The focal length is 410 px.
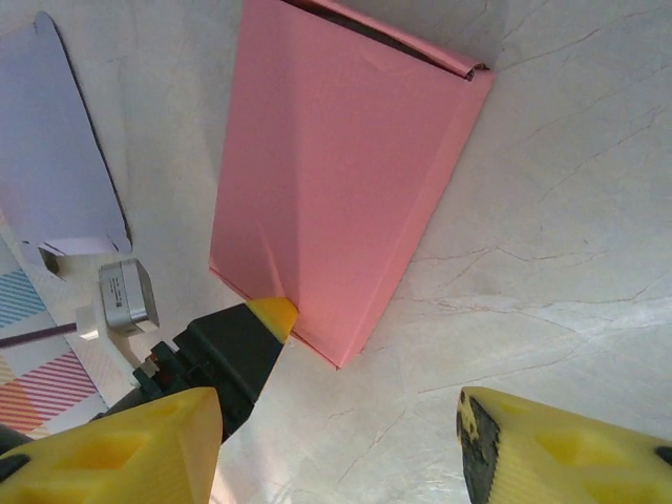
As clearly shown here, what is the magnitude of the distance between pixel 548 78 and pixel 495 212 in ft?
0.211

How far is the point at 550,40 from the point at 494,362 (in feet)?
0.546

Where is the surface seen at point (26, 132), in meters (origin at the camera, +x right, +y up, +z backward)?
(-0.351, 0.139, -0.472)

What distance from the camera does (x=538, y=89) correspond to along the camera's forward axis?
178mm

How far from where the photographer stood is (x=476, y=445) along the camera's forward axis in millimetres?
83

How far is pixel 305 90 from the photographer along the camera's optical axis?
0.696 feet

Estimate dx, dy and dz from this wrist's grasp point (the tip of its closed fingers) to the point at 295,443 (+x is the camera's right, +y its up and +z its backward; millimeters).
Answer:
(-35, -146, -298)

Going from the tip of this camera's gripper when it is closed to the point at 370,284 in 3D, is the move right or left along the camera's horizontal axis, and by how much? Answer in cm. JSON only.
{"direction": "right", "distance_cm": 2.0}

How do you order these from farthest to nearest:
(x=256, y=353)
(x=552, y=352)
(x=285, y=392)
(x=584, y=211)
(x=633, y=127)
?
(x=285, y=392) > (x=256, y=353) > (x=552, y=352) > (x=584, y=211) > (x=633, y=127)

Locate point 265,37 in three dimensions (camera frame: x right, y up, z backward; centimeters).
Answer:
(-3.5, 11.4, -21.5)

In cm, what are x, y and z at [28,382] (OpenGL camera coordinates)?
(-50.2, -21.5, -67.9)

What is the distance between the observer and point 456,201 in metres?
0.217

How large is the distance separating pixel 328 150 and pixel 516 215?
10.0 cm

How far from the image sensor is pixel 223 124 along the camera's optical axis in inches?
11.66

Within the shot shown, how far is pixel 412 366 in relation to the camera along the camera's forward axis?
27.4 cm

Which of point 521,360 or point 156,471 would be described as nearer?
point 156,471

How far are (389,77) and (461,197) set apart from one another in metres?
0.072

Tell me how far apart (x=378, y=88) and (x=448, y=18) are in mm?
46

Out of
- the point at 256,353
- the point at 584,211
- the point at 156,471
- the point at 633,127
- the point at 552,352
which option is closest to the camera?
the point at 156,471

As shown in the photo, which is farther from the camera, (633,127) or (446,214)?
(446,214)

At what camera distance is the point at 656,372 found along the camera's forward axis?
19.0 centimetres

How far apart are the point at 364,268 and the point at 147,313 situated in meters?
0.137

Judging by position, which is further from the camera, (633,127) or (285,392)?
(285,392)

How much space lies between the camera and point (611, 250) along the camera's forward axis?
183 millimetres

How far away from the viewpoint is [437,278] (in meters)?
0.240

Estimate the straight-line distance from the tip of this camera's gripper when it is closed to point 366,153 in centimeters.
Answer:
14.0

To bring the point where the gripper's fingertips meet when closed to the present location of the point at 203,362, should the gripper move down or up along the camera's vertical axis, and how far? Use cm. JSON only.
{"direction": "down", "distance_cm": 2.8}
